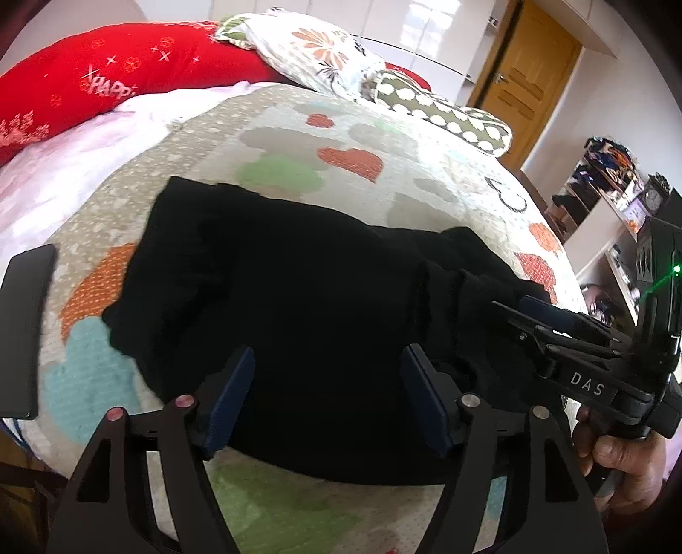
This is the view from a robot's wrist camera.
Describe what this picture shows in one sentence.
A black piece of fabric or clothing lies on a bed with a heart-patterned cover and several pillows, with black gripper jaws in front of it and a hand holding another black gripper at the right.
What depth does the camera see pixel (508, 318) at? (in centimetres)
13.9
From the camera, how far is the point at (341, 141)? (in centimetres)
36.0
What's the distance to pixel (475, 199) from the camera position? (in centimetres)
35.2
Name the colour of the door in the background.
Orange-brown
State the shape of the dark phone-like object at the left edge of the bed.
Rectangular with rounded corners
